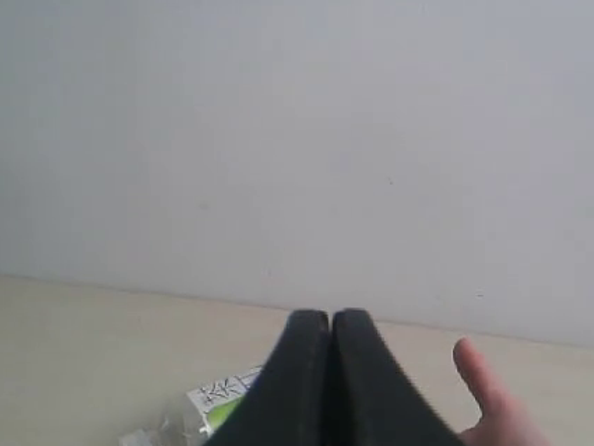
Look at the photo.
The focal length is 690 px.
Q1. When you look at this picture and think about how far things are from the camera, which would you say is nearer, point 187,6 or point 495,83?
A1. point 495,83

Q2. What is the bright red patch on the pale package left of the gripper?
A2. The patch is green, not red.

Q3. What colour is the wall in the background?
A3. The wall is a pale grey or off-white.

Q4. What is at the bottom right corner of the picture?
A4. It is part of a person's hand, with one finger or thumb pointing up.

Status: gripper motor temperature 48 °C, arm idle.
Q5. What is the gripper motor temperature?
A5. 48 °C

